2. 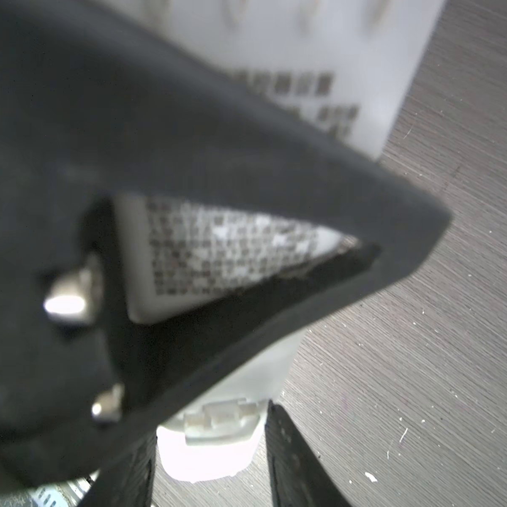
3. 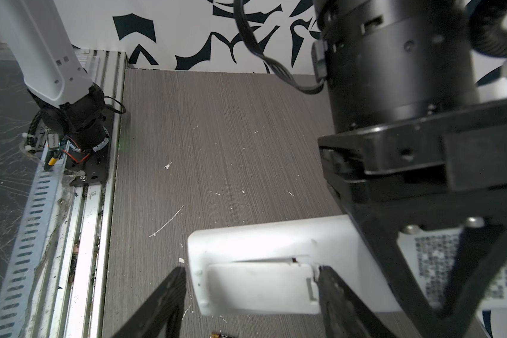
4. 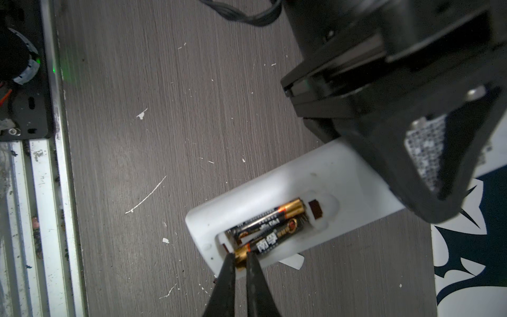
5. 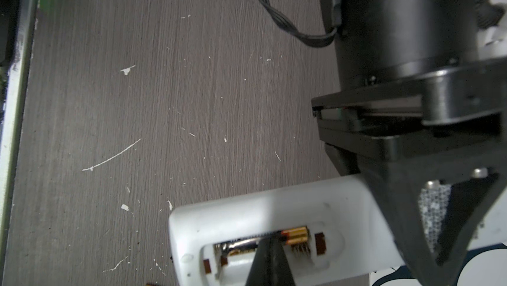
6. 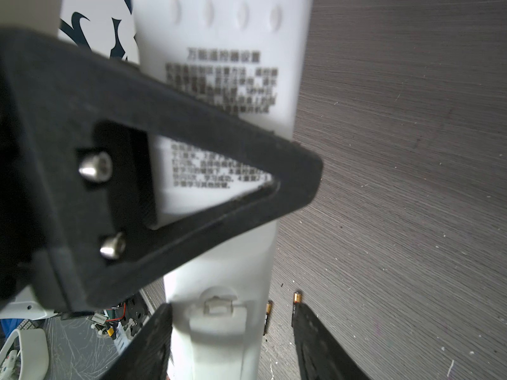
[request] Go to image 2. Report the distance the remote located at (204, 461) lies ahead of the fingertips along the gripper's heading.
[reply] 6 mm
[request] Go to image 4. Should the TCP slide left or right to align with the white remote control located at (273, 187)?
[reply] Right
